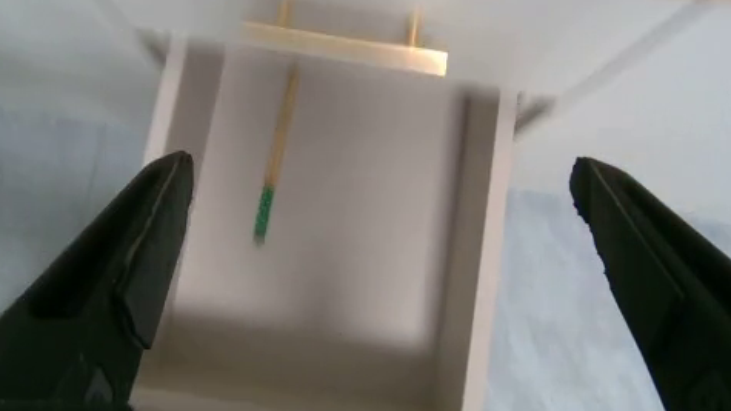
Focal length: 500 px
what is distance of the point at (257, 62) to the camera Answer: Its depth is about 0.584 m.
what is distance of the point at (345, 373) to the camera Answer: Its depth is about 0.580 m.
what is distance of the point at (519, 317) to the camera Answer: Its depth is about 0.985 m.
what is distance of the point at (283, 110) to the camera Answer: Its depth is about 0.585 m.
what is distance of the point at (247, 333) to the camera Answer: Its depth is about 0.579 m.
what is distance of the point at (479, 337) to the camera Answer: Its depth is about 0.453 m.
